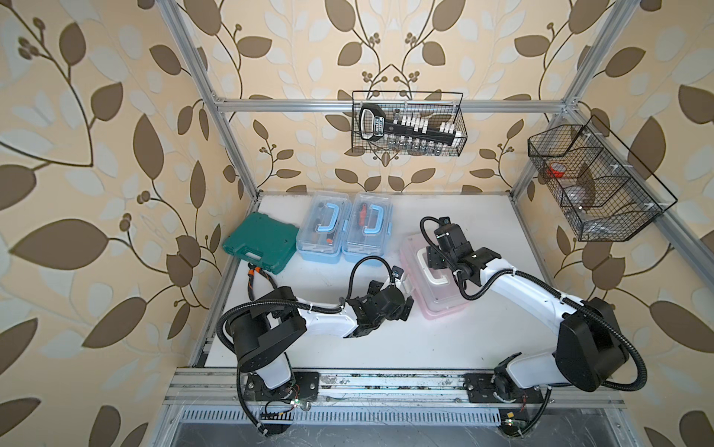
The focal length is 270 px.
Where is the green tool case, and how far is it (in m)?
(272, 241), 1.003 m
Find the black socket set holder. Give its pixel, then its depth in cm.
(373, 124), 87.1 cm
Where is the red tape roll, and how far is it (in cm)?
(557, 174), 82.8 cm
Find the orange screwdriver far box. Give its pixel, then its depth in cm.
(362, 215), 105.0 cm
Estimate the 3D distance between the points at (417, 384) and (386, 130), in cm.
75.8
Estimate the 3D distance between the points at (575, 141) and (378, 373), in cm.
93.3
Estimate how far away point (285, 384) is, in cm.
63.6
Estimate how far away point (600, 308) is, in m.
0.440
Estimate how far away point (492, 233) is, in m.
1.090
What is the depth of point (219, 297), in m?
0.976
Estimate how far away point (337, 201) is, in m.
1.085
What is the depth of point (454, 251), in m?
0.659
